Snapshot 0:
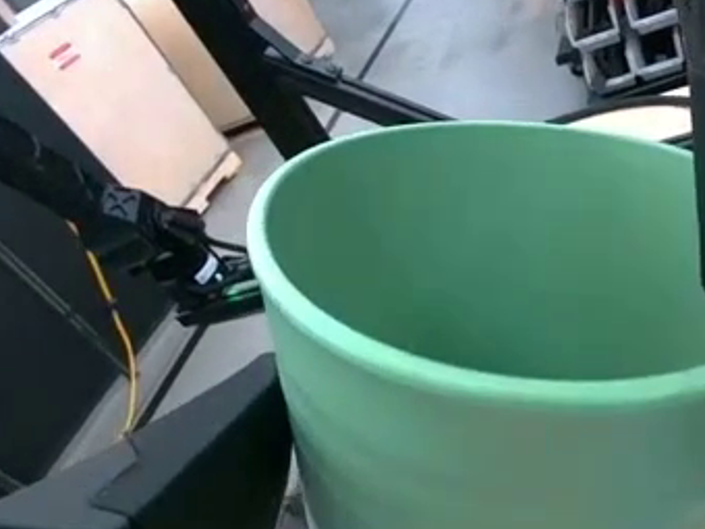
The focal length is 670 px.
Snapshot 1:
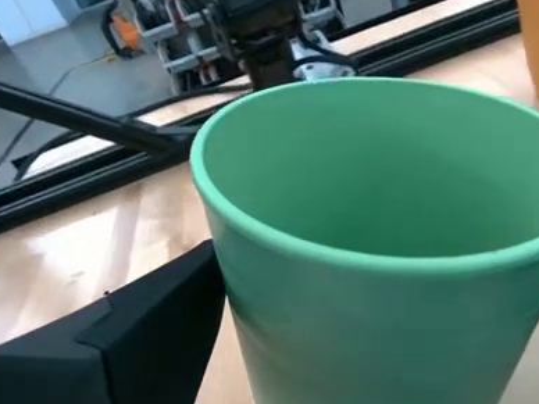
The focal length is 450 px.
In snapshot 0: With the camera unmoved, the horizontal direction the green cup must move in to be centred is left.
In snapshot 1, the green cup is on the right.
